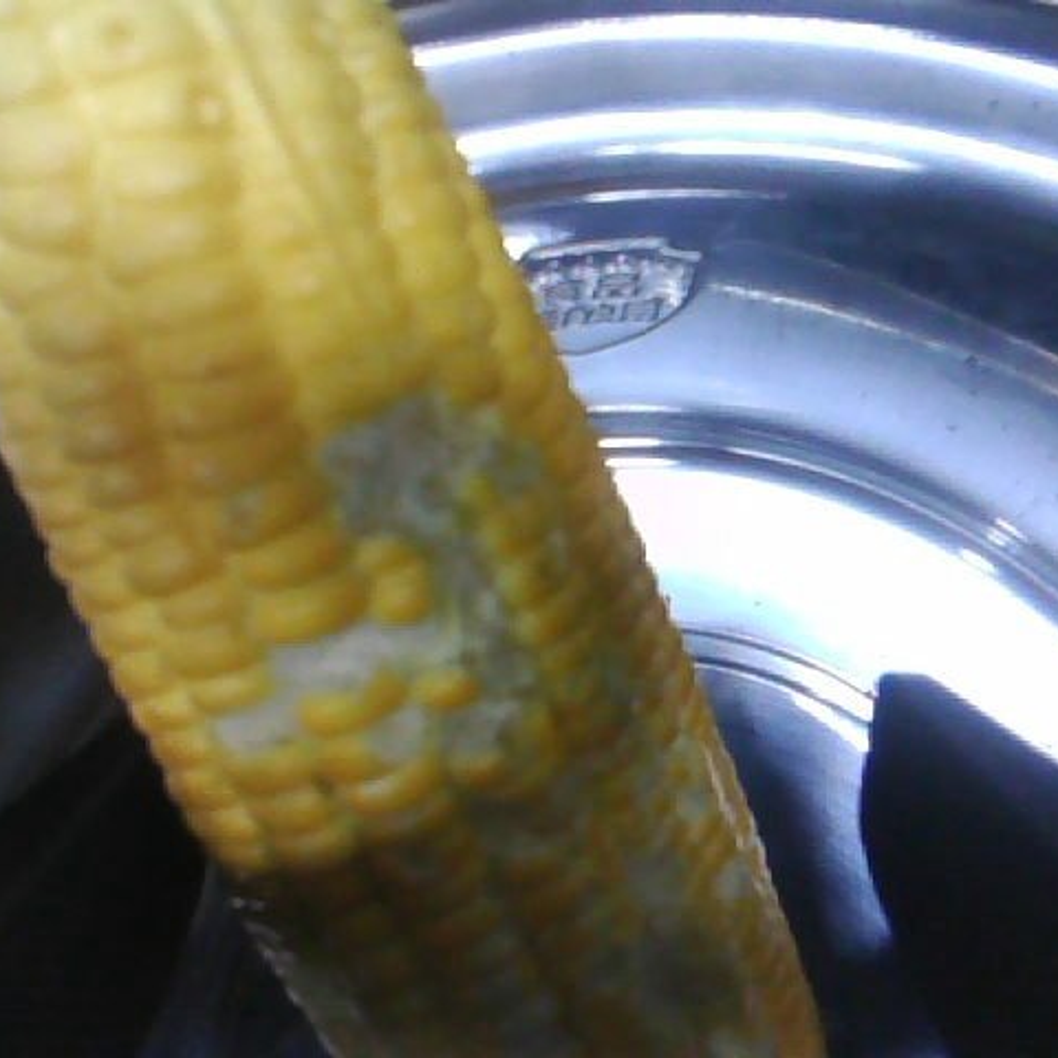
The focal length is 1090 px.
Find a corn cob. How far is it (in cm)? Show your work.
Location: (296, 439)
Edges: (94, 636), (583, 418)
Size in pixels = √((583 − 94)² + (636 − 418)²) = 535 px
True size ≈ 4.2 cm
Depth = focal length × true size ÷ size in pixels = 1090 × 4.2 ÷ 535 = 8.6 cm
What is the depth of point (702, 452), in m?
0.170
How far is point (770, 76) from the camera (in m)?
0.127
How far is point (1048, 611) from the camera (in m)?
0.161
